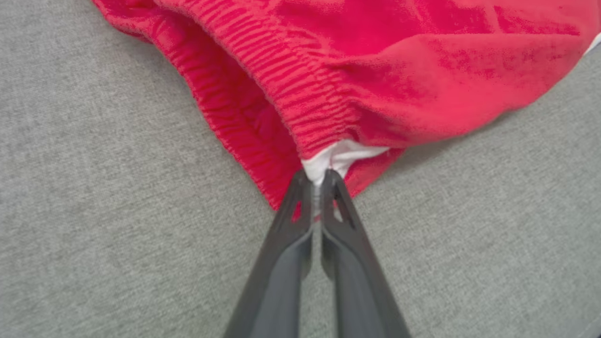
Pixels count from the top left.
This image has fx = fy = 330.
Out of pixel <473, 170> and pixel <119, 324>, which is closer in?
Answer: pixel <119, 324>
From this vantage point, how far off is pixel <364, 152>?
Answer: 12.2 cm
From the camera, how far is the red shorts at <416, 17>?
Answer: 14.5 cm
Depth reading at pixel <475, 280>?
Answer: 13.6 cm
